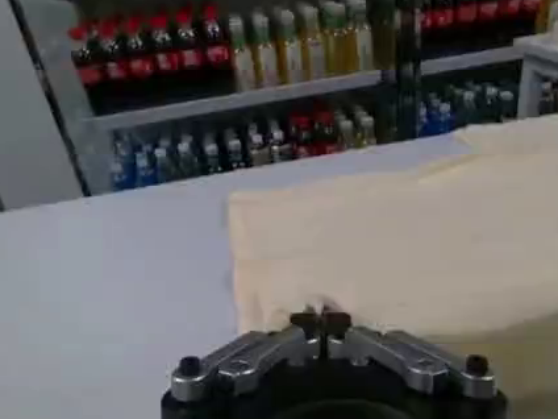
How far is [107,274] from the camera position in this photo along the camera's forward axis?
0.420m

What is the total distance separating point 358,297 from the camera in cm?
34.4

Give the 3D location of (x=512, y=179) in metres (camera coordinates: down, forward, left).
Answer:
(-0.033, 0.475, -0.261)

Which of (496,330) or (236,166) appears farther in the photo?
(236,166)

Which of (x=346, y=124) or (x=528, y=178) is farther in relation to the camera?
(x=346, y=124)

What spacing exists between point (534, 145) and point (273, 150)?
0.896m

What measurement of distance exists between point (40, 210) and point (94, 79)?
76.6 cm

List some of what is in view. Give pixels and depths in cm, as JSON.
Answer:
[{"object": "clothes", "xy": [503, 228], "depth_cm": 39.9}]

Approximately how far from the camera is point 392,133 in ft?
4.481

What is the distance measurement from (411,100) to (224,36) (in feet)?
1.890

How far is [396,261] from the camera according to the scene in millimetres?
376

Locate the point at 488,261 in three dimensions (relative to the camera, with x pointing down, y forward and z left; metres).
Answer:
(0.044, 0.360, -0.178)

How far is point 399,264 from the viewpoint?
372 mm

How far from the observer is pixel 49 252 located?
47.4cm

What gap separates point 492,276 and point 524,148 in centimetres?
27.6

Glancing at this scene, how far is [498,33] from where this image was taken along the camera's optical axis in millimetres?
1339

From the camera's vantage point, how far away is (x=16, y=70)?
1.711 meters

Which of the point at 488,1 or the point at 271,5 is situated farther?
the point at 271,5
